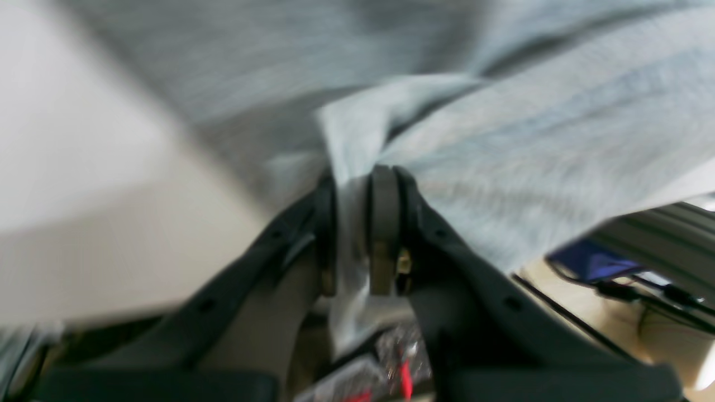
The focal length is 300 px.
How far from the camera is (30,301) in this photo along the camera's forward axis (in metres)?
0.129

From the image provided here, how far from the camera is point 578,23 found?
5.25 inches

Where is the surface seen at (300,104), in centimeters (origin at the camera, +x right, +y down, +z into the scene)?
(-2.4, -3.9, 11.8)

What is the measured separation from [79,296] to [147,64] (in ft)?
0.345

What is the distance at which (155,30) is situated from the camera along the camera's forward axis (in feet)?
0.349

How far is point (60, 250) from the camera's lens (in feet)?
0.410

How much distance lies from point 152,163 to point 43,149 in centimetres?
3.8

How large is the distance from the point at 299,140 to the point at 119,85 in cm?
6.8

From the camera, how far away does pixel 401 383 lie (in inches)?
23.22

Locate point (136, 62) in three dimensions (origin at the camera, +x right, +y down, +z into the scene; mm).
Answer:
(-82, -52, 109)

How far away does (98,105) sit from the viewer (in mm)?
111

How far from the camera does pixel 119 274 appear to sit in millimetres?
132

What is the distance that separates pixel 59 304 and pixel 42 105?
0.085 metres

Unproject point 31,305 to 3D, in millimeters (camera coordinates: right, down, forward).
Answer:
(-146, 45, 130)

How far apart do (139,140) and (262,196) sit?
5.1cm

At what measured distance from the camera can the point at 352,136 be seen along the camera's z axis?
0.118 m

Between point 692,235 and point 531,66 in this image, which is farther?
point 692,235

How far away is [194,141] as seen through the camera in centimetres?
11.9

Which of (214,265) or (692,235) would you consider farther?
(692,235)

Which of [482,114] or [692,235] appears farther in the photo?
[692,235]

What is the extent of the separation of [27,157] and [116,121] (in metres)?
0.037
